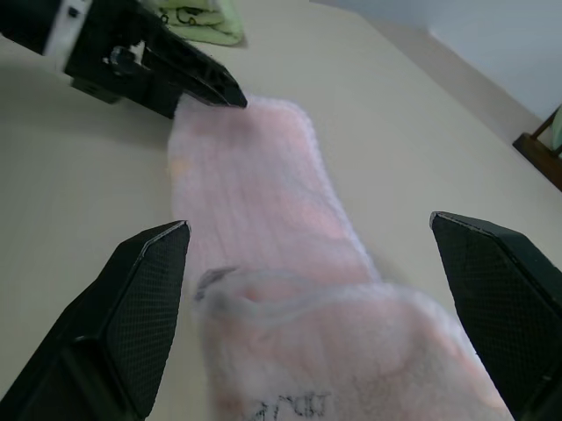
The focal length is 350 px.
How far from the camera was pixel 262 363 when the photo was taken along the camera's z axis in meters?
0.153

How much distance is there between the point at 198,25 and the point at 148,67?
0.202 metres

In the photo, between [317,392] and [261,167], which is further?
[261,167]

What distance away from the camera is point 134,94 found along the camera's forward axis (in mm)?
231

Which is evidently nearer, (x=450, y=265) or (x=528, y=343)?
(x=528, y=343)

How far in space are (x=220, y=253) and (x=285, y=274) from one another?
3.9cm

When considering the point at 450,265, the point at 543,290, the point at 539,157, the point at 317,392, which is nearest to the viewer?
the point at 543,290

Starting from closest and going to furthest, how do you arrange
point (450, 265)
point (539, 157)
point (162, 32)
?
1. point (450, 265)
2. point (162, 32)
3. point (539, 157)

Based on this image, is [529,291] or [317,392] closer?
[529,291]

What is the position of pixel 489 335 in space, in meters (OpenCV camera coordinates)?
(0.047, 0.028, 0.076)

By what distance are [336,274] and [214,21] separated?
1.046 feet

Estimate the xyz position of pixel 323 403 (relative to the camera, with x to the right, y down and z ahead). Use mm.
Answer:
(20, 81, 144)

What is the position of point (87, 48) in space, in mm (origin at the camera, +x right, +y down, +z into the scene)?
(-110, -94, 199)

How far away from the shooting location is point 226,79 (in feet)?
0.776

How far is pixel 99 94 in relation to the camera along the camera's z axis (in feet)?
0.745

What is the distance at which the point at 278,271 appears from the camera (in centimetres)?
19.6

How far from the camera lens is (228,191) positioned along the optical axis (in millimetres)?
234

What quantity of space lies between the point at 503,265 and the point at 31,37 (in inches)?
9.58

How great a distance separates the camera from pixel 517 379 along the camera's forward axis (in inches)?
2.61

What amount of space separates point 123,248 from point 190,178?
0.542ft

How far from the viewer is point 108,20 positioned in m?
0.196

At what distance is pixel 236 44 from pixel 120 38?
243mm

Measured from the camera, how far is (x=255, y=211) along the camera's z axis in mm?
228
